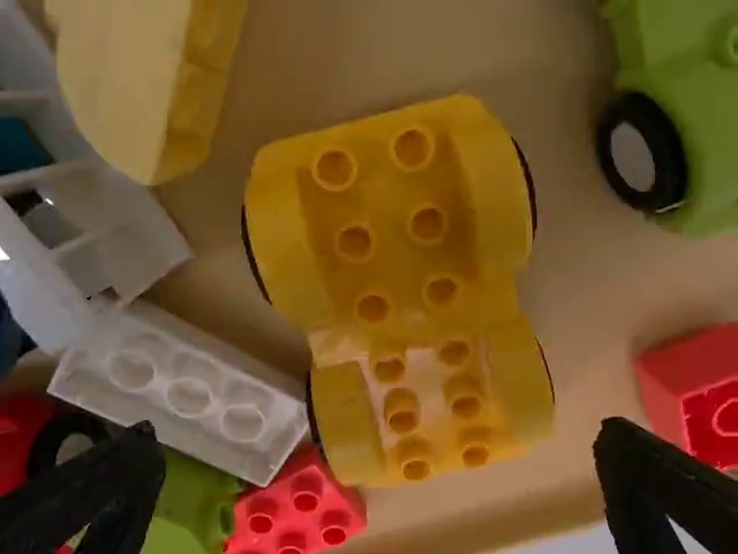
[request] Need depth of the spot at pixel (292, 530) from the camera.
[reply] 14.2 cm.
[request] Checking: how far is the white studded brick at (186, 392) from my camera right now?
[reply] 12.0 cm.
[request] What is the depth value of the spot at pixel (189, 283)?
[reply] 12.3 cm.
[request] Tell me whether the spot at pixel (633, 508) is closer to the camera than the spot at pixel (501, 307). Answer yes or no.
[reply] Yes.
